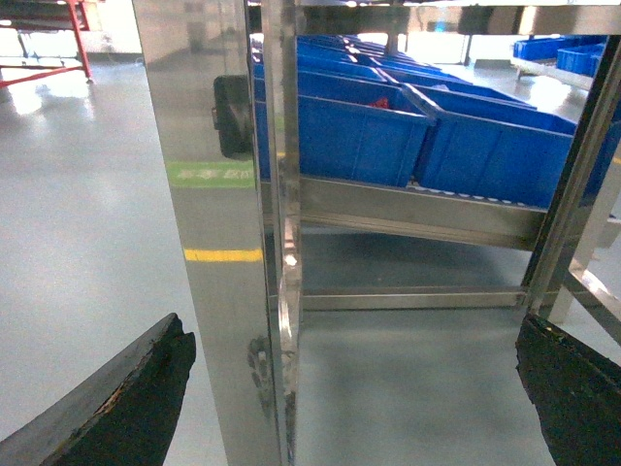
> How far from the camera would you say point 364,424 is, in cm?
Its depth is about 70 cm.
> What's the camera's distance to point 549,193, in cm?
About 91 cm from the camera.
> How far does point 366,135 lie from the point of view of this shot, in cm?
I'd say 81 cm.
